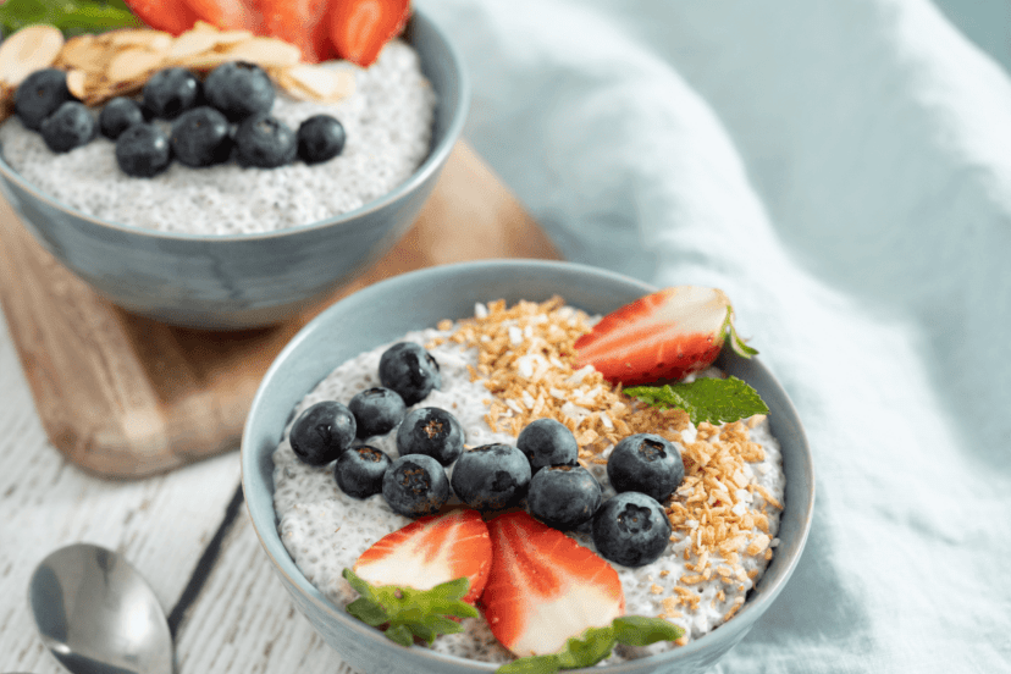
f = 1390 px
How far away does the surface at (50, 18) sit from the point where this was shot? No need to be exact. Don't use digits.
thirty-seven centimetres
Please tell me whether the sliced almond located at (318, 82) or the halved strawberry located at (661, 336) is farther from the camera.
the sliced almond
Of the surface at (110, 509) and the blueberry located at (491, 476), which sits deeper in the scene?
the surface at (110, 509)
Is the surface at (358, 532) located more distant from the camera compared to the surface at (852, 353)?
nope
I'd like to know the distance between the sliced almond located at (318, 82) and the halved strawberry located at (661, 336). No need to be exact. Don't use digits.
twelve centimetres
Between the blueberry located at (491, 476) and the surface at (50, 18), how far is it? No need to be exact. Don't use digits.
nineteen centimetres
